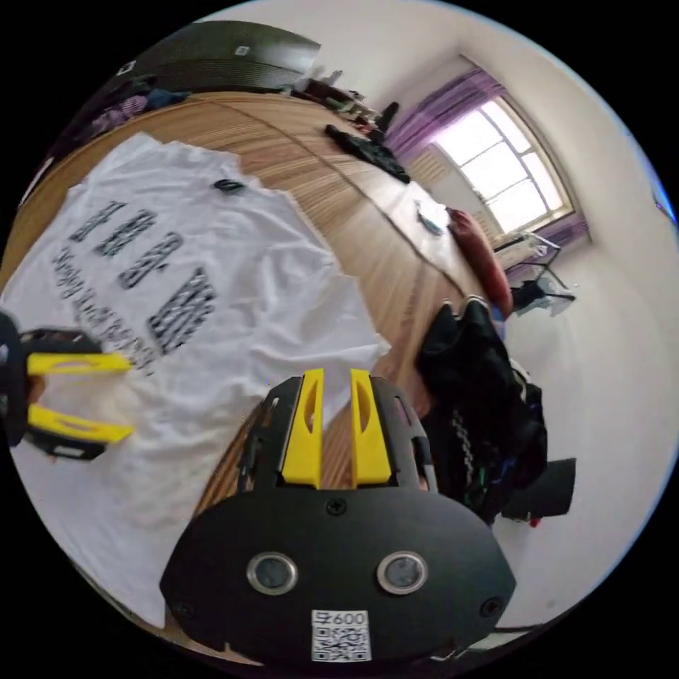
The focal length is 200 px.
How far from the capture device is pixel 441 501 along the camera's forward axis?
1.67 inches

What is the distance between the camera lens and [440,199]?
2.48 metres

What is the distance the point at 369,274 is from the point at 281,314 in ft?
0.68

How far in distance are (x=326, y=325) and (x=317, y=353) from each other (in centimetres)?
4.7

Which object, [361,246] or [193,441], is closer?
[193,441]

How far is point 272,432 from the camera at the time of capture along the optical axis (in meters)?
0.07

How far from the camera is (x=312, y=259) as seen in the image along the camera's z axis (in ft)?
0.99

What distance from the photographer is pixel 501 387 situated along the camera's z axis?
35.2cm

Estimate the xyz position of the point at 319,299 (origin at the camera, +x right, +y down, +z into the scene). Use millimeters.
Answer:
(-30, -73, 290)

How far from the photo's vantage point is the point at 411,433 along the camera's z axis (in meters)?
0.07

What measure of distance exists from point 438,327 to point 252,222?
404 millimetres

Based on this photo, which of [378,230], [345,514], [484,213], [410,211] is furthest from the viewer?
[484,213]

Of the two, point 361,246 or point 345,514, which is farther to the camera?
point 361,246

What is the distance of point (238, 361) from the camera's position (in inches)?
8.20

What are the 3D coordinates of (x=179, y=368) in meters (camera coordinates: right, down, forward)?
(-0.174, 0.022, 0.173)

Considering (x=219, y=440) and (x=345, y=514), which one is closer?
(x=345, y=514)

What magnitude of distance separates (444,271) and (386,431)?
0.68 metres

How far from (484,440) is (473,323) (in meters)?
0.27

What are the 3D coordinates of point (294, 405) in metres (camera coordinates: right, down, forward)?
(-0.020, 0.026, 0.087)

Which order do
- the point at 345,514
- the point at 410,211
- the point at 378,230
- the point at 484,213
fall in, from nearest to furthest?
the point at 345,514
the point at 378,230
the point at 410,211
the point at 484,213

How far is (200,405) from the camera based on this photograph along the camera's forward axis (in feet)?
0.57

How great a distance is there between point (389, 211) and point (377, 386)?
0.64m

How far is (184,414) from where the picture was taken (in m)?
0.16
